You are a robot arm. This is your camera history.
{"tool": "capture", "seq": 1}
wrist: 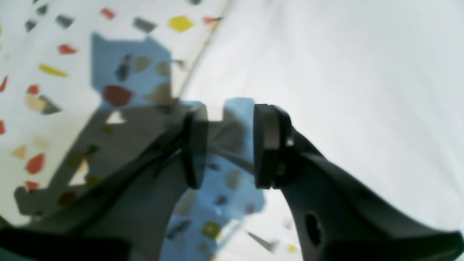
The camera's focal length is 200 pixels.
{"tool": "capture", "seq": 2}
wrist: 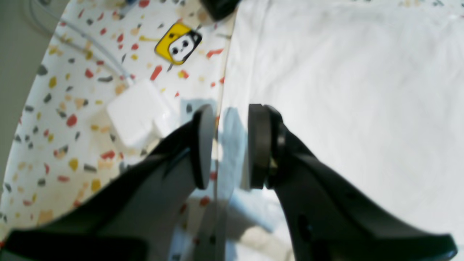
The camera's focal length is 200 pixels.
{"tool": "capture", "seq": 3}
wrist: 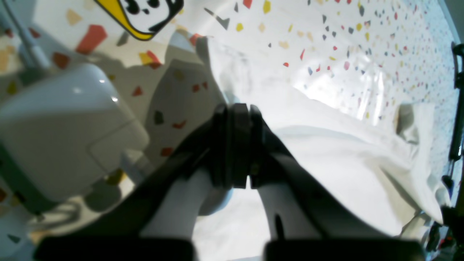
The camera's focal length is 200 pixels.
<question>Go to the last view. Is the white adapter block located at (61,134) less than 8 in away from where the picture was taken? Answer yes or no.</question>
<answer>Yes.</answer>
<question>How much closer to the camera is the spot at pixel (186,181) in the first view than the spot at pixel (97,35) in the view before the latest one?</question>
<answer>6 in.</answer>
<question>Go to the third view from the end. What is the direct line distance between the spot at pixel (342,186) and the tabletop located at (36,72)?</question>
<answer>6 in.</answer>
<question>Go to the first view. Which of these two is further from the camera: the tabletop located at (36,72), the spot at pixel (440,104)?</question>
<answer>The spot at pixel (440,104).</answer>
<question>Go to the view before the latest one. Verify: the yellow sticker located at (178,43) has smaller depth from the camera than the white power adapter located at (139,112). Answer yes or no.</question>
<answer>No.</answer>
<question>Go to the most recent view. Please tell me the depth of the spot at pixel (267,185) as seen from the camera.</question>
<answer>3 in.</answer>
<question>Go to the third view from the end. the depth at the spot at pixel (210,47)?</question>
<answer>5 in.</answer>
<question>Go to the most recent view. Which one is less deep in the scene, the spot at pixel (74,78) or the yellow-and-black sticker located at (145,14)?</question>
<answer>The spot at pixel (74,78).</answer>
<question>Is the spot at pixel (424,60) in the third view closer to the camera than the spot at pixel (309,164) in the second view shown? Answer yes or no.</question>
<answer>No.</answer>
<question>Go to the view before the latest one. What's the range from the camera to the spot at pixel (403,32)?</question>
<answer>8 in.</answer>
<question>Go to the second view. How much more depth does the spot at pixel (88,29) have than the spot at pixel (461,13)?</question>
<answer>2 in.</answer>
